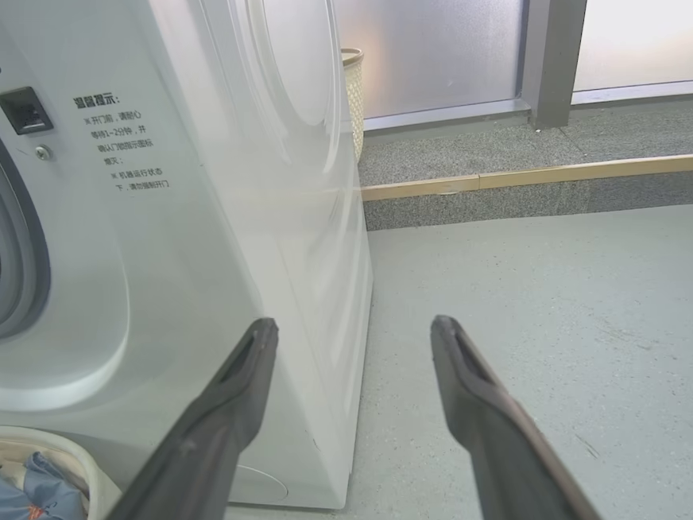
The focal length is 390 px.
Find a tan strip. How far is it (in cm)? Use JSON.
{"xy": [642, 167], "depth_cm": 80.3}
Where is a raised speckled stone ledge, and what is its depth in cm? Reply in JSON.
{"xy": [562, 203], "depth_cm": 86.9}
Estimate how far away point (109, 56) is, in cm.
16.1
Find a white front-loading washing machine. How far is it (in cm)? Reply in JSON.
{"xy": [230, 227], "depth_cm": 21.2}
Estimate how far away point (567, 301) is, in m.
0.678
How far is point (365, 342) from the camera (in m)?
0.664
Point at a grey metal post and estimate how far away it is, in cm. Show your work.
Pixel: (551, 51)
Edge pixels: (523, 56), (578, 59)
Span in the image = √((578 - 523)² + (59 - 56)²) = 55 px
Actual span ≈ 12.9 cm
Distance from the camera = focal length · actual span / span in the image = 390 · 12.9 / 55 = 91.5 cm
